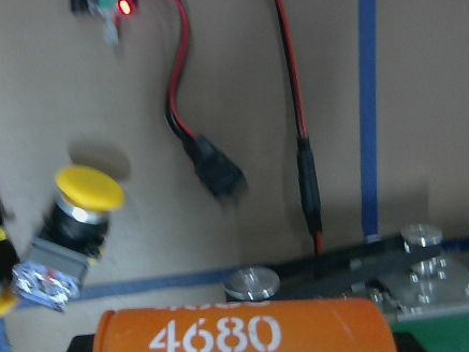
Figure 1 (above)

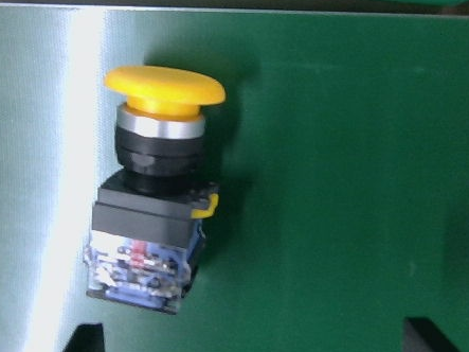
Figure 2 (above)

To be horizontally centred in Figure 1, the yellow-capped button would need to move right.
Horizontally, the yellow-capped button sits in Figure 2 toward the left.
